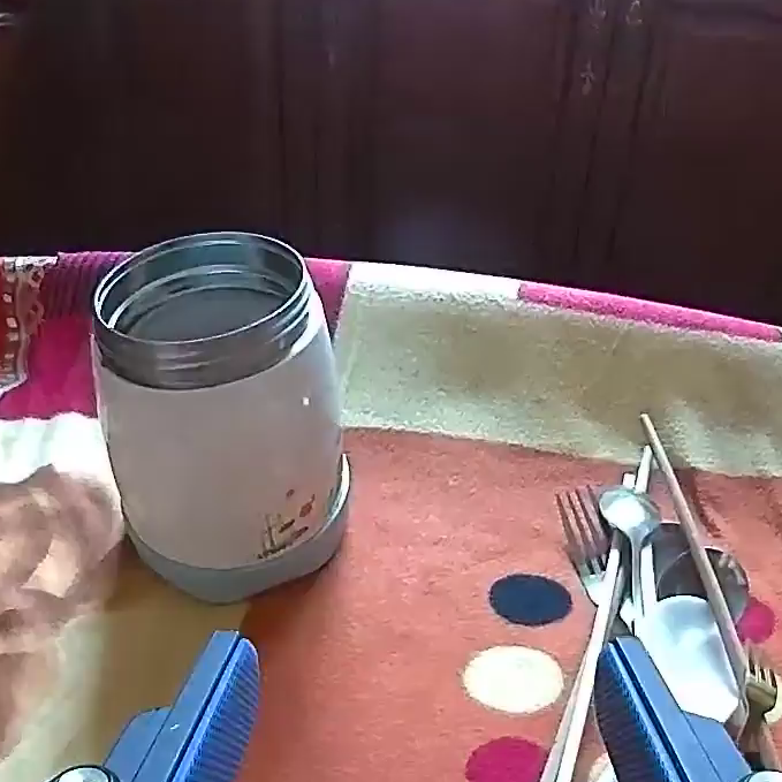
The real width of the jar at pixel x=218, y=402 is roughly 9.2 cm.
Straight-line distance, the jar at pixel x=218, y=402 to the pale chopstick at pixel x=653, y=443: 23.4 cm.
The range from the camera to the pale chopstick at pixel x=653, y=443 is 36.6 cm.
